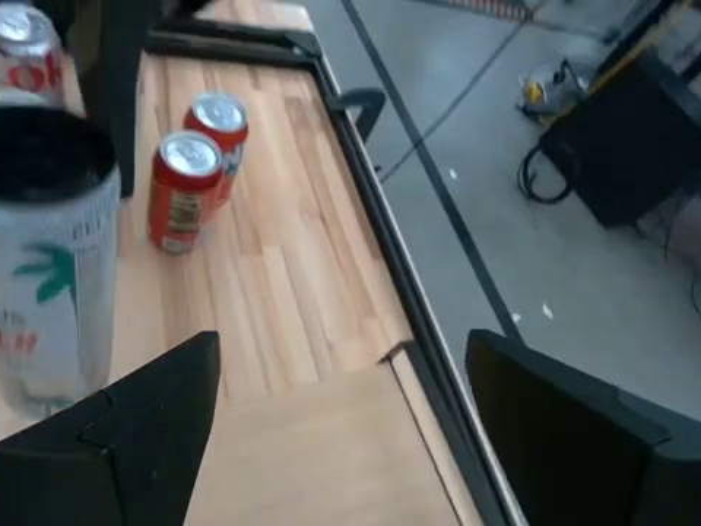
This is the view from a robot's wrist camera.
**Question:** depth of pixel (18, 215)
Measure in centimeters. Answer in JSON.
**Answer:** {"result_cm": 13.4}

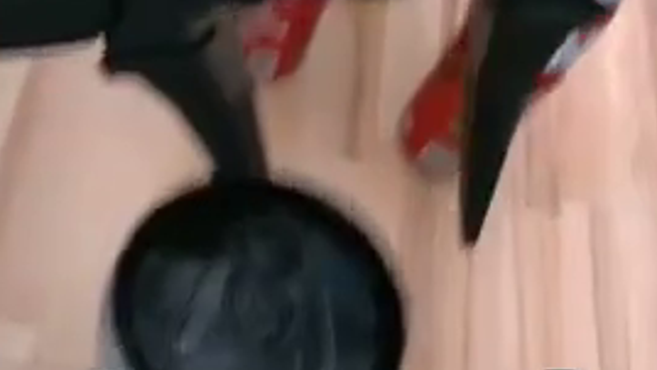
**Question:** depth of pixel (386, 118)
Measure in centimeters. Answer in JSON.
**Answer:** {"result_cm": 56.3}

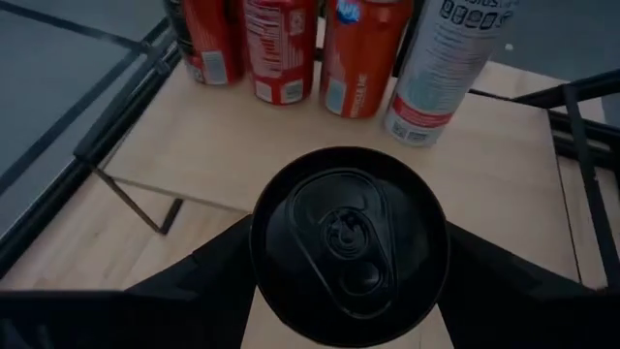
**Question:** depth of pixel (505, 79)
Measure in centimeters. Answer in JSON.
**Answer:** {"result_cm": 57.2}

